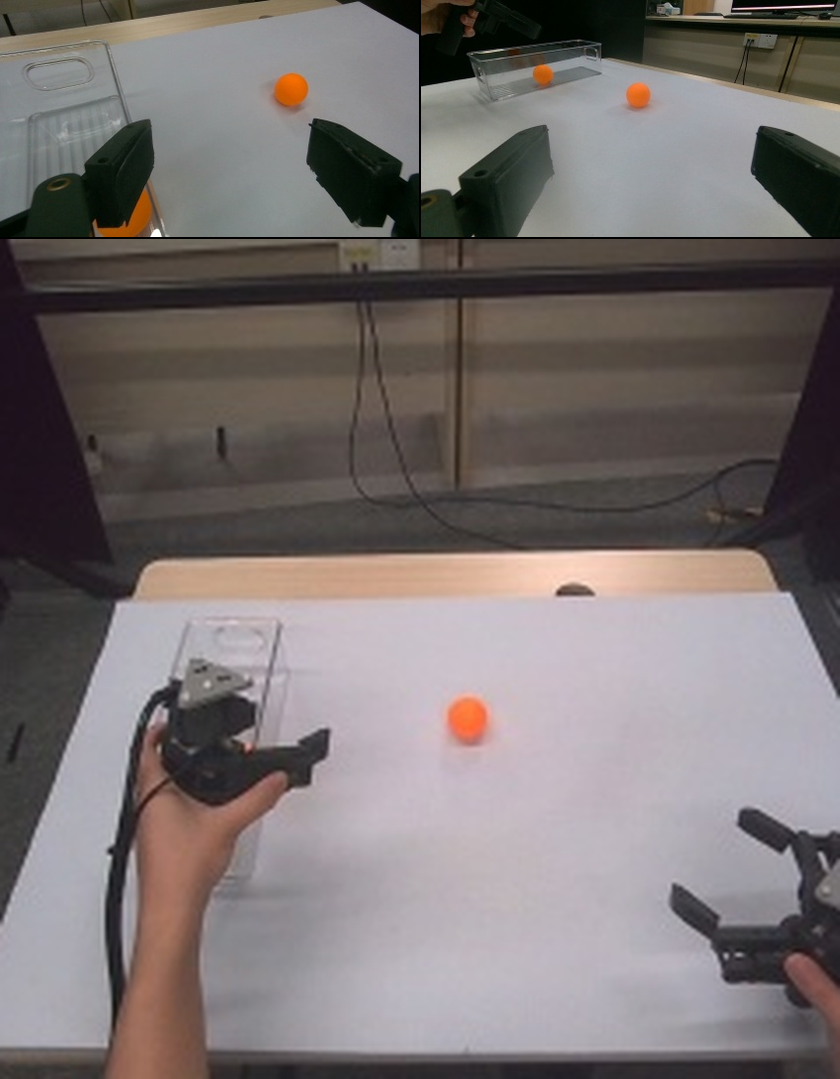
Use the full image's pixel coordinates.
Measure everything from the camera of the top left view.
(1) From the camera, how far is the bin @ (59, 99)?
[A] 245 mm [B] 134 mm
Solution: [A]
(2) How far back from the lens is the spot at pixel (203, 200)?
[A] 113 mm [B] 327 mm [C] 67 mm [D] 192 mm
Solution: [D]
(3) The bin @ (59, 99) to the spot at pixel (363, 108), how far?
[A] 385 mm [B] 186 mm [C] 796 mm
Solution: [A]
